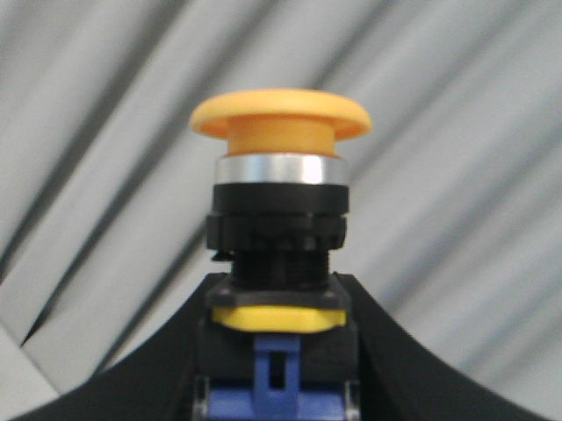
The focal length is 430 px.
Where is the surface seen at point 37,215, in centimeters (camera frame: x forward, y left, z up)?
(65.2, 36.0, -2.2)

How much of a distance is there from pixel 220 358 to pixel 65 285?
2.140 feet

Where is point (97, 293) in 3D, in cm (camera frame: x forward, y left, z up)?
(58.2, 24.2, -12.5)

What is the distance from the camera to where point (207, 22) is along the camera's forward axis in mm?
515

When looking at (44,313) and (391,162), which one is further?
(44,313)

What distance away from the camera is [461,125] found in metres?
0.456

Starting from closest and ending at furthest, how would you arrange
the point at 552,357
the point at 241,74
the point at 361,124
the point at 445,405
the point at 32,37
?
the point at 445,405 → the point at 361,124 → the point at 552,357 → the point at 241,74 → the point at 32,37

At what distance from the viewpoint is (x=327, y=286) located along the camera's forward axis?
0.286 ft

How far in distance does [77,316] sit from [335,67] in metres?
0.476

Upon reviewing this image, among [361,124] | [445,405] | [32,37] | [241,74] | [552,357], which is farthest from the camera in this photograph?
[32,37]

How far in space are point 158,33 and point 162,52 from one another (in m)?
0.057

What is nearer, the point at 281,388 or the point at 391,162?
the point at 281,388

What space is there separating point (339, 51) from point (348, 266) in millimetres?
256

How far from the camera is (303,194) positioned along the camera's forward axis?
0.277 feet

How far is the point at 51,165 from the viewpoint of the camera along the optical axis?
62.0 cm

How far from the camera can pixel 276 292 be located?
3.16 inches

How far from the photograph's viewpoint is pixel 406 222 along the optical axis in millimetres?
454

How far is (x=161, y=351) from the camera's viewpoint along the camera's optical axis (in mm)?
75

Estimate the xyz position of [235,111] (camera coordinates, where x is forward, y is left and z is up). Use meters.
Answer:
(0.088, 0.009, 0.018)

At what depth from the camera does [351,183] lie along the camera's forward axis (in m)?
0.519

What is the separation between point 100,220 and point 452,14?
1.661 feet

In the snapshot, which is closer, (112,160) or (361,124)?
(361,124)

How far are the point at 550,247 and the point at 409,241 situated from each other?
13.5cm
